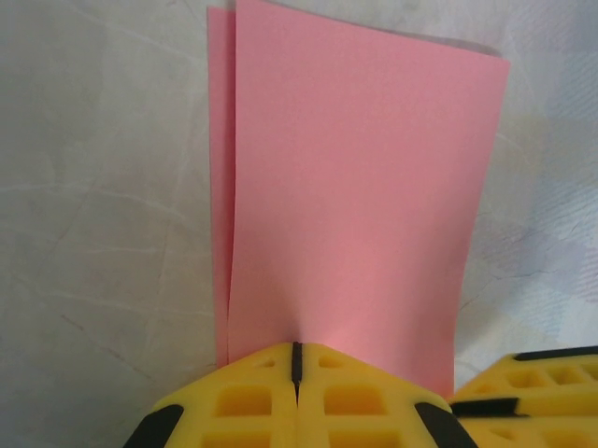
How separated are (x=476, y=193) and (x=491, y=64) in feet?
0.14

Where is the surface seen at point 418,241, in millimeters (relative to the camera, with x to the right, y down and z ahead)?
(38, 5, 113)

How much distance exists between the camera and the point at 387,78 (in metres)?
0.08

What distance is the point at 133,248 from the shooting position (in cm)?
6.2

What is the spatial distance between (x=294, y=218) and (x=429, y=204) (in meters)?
0.05

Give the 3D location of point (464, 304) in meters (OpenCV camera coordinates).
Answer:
(0.070, 0.033, 0.150)

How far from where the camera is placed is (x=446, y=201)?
0.382 ft

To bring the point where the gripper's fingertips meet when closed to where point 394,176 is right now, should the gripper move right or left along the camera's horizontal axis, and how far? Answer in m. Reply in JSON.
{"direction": "right", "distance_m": 0.026}

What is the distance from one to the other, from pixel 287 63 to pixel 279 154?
0.02 meters

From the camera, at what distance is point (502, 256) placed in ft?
0.52

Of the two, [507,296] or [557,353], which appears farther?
[507,296]

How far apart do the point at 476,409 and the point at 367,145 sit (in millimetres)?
90

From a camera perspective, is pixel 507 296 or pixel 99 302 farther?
pixel 507 296

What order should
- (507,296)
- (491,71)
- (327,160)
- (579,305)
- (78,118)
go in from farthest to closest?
(579,305) > (507,296) > (491,71) > (327,160) > (78,118)

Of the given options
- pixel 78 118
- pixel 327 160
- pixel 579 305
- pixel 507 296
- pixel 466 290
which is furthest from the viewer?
pixel 579 305

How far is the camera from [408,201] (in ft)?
0.34

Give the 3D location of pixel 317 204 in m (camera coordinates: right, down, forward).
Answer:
(0.005, -0.005, 0.083)

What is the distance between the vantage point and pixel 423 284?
0.12 m

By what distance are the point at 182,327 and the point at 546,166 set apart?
0.16 metres

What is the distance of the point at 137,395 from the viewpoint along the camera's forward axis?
70 mm

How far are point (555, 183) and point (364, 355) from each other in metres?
0.13

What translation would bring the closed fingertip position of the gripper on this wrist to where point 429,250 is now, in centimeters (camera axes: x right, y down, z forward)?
(4.3, -2.7, 2.6)

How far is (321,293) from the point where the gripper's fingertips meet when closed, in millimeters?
19

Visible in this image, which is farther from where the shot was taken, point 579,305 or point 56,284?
point 579,305

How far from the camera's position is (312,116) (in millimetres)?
75

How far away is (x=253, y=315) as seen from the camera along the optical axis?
0.08m

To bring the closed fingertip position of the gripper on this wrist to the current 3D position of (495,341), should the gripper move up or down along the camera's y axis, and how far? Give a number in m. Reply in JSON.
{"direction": "down", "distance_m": 0.025}
